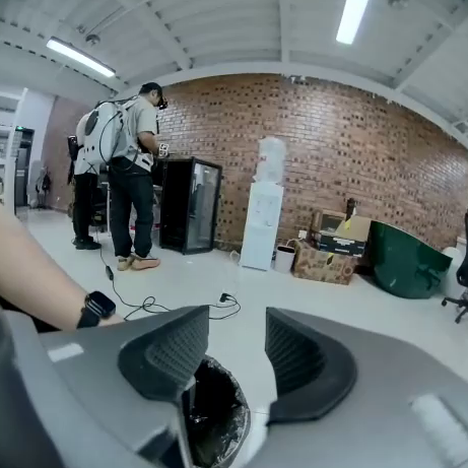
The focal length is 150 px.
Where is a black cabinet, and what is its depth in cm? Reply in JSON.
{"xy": [190, 217], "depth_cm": 168.0}
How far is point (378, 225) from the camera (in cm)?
123.4
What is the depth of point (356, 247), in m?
1.299
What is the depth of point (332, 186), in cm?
161.9
